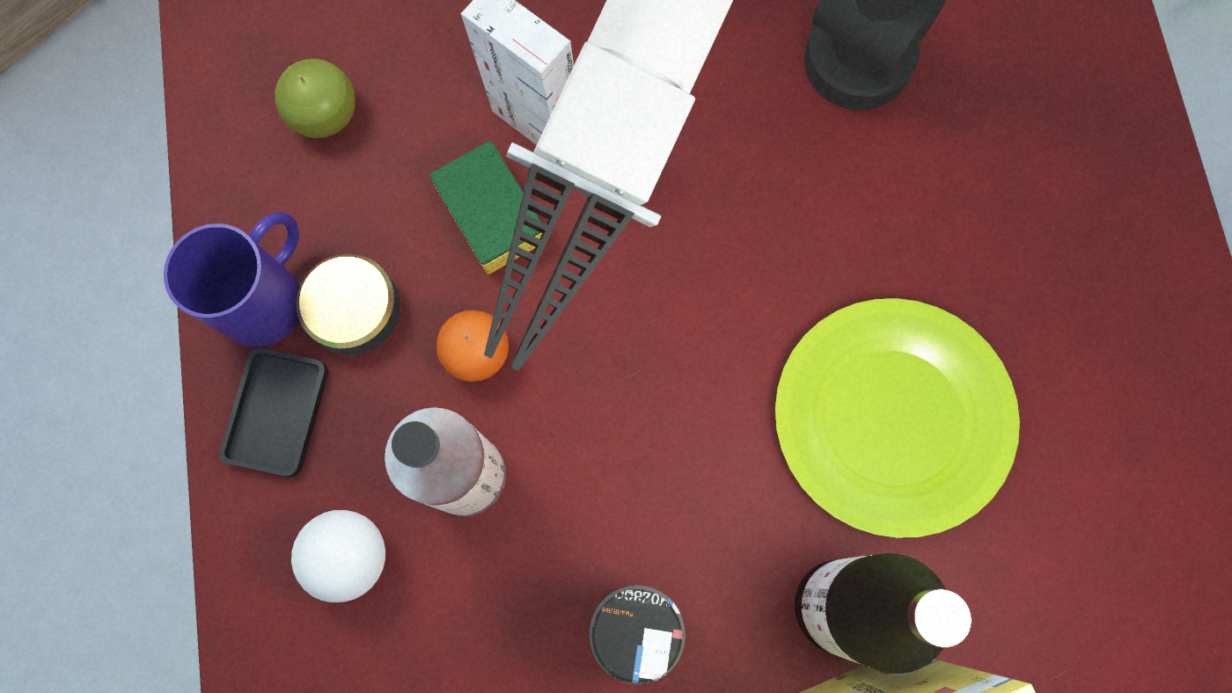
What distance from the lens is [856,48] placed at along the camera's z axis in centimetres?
87.2

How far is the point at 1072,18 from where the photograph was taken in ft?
3.17

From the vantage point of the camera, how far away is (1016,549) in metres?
0.86

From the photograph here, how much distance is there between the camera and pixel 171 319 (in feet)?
6.29

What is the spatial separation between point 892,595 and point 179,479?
61.16 inches

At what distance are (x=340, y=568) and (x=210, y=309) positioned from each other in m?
0.27

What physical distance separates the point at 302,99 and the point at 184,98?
153 mm

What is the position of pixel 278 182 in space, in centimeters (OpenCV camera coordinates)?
(-31.1, -15.1, 95.0)

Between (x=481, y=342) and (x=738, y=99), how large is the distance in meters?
0.34

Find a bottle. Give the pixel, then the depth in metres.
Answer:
(880,611), 0.626 metres

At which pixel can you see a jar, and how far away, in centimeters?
(637, 635), 71.5 centimeters

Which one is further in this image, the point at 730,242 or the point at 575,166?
the point at 730,242

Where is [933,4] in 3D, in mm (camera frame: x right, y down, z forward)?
(256, -276, 831)

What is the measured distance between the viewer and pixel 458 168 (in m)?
0.91

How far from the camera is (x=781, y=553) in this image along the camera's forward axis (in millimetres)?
861

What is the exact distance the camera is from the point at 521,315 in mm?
915

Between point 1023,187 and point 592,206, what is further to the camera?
point 1023,187

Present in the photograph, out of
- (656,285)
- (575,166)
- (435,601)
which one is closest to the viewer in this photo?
(575,166)

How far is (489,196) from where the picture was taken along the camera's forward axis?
0.90 meters
